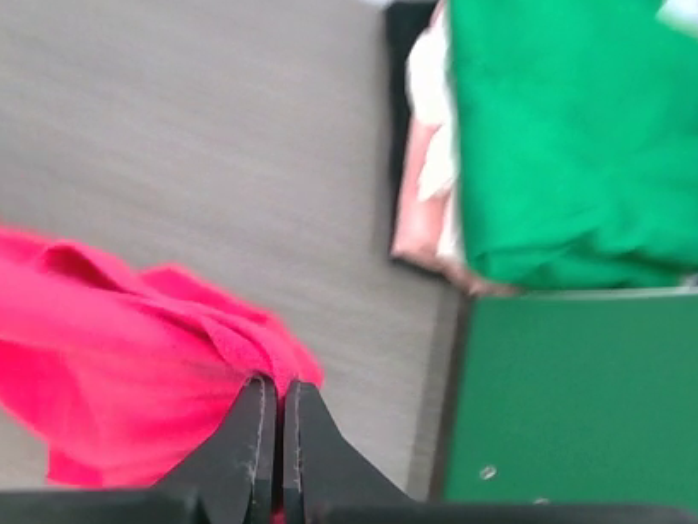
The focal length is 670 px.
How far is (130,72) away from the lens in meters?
0.480

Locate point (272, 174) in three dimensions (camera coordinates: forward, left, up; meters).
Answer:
(0.484, 0.056, 0.062)

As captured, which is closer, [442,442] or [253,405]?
[253,405]

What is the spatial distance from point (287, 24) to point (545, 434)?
0.366 m

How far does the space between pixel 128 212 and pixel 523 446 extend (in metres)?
0.287

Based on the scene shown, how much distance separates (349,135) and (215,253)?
146mm

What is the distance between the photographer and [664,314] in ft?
1.262

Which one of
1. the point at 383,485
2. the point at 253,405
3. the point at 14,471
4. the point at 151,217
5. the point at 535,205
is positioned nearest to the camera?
the point at 383,485

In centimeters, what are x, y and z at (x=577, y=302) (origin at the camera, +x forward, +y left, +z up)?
(41.1, -13.6, -2.5)

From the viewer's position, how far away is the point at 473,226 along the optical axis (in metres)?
0.407

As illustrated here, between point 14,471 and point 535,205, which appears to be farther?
point 535,205

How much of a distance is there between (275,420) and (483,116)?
35.4cm

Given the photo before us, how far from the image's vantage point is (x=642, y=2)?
1.672ft

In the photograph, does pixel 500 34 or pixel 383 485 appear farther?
pixel 500 34

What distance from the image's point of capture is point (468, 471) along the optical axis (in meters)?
0.387

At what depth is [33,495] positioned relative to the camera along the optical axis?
3.3 cm

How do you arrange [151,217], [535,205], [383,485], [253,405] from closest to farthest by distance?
[383,485] < [253,405] < [535,205] < [151,217]

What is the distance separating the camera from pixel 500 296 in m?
0.438

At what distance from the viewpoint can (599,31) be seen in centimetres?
48.4

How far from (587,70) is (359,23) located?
0.633ft

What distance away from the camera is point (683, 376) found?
1.190 feet

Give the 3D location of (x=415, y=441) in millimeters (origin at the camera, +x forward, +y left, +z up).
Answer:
(440, -44, -119)

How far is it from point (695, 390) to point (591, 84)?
0.219m
